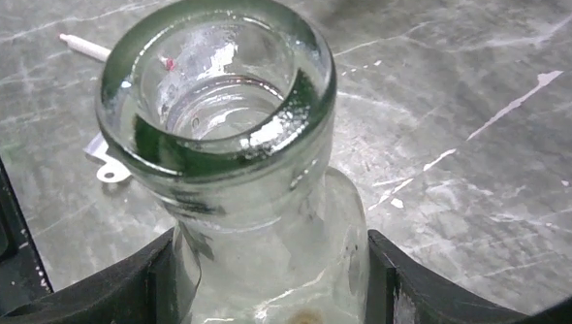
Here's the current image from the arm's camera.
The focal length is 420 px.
(1) I need the actual distance from the spot at <405, 308> to the spot at <408, 20>, not the on-screen one. Measure in mm. Format: JSON
Solution: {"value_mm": 351}
(2) The spot at <408, 20> — depth? Measure in mm. Format: JSON
Solution: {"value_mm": 382}
(3) Which is nearest the camera out of the spot at <125, 245> and the spot at <482, 317>? Format: JSON
Solution: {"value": "spot at <482, 317>"}
(4) So how far away from us is the spot at <516, 131> in this picture? Measure in mm. Format: JSON
Solution: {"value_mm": 321}
(5) I'd like the distance from the camera to the spot at <458, 249>. Measure in mm. Format: JSON
Solution: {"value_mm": 290}
